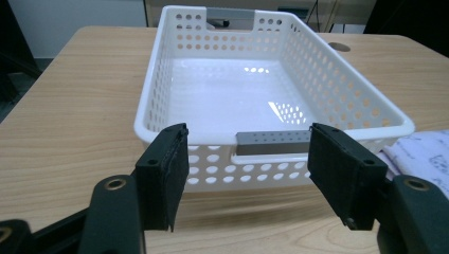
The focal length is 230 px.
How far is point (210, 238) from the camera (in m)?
0.181
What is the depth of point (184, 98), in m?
0.314
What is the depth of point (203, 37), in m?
0.381
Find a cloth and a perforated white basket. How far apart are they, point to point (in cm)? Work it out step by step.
Cloth: at (415, 157), depth ~ 23.3 cm
Perforated white basket: at (257, 79), depth ~ 36.7 cm
Offset across the image ~ 17.7 cm
Depth offset = 36.7 - 23.3 = 13.4 cm
Total distance = sqrt(offset across the image**2 + depth offset**2) = sqrt(17.7**2 + 13.4**2) = 22.2 cm
